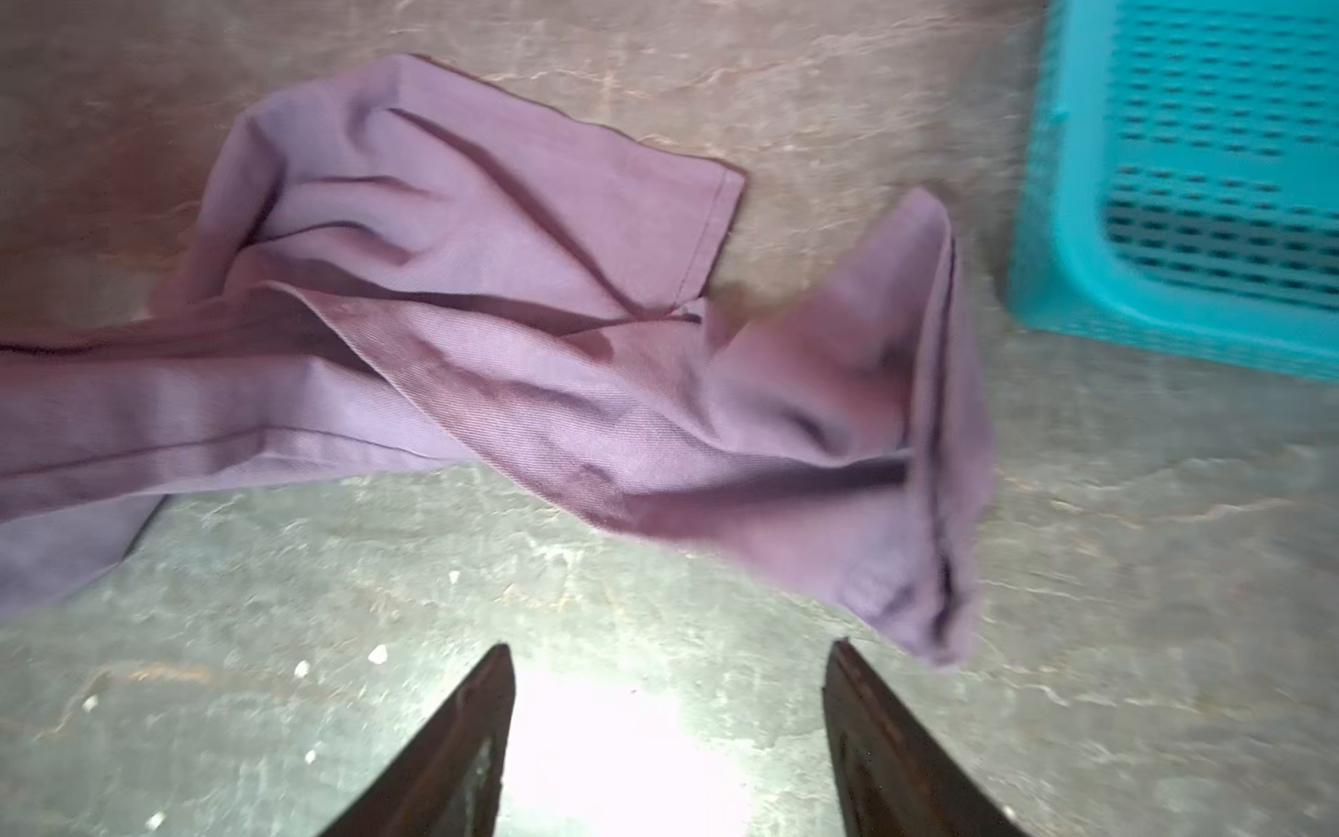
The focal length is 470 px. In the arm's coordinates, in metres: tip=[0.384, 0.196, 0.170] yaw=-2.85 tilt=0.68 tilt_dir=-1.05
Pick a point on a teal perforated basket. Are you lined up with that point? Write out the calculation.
Teal perforated basket: pixel (1178, 231)
Where the gripper would land, going straight down: (716, 577)
Gap right in the image ~ 0.236 m
Gap up in the image ~ 0.164 m
Image right, in the arm's axes = (cos(yaw), sin(yaw)) = (cos(-2.85), sin(-2.85)) = (-0.958, -0.287)
Image up, in the arm's axes = (-sin(yaw), cos(yaw)) = (0.287, -0.958)
Move = gap right * image right + gap up * image up = 0.236 * (-0.958, -0.287) + 0.164 * (0.287, -0.958) = (-0.179, -0.225) m
Goal = tip + move = (0.384, 0.196) + (-0.179, -0.225) = (0.205, -0.029) m
Distance to move = sqrt((-0.179)**2 + (-0.225)**2) = 0.288 m
Lined up (within 0.02 m)? 0.288 >= 0.02, so no
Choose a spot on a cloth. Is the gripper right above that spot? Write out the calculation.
Cloth: pixel (546, 263)
Where the gripper would land, going straight down: (716, 577)
Gap right in the image ~ -0.101 m
Gap up in the image ~ 0.169 m
Image right, in the arm's axes = (cos(yaw), sin(yaw)) = (cos(-2.85), sin(-2.85)) = (-0.958, -0.287)
Image up, in the arm's axes = (-sin(yaw), cos(yaw)) = (0.287, -0.958)
Move = gap right * image right + gap up * image up = -0.101 * (-0.958, -0.287) + 0.169 * (0.287, -0.958) = (0.145, -0.133) m
Goal = tip + move = (0.384, 0.196) + (0.145, -0.133) = (0.529, 0.063) m
Distance to move = sqrt(0.145**2 + (-0.133)**2) = 0.197 m
Lined up (within 0.02 m)? 0.197 >= 0.02, so no
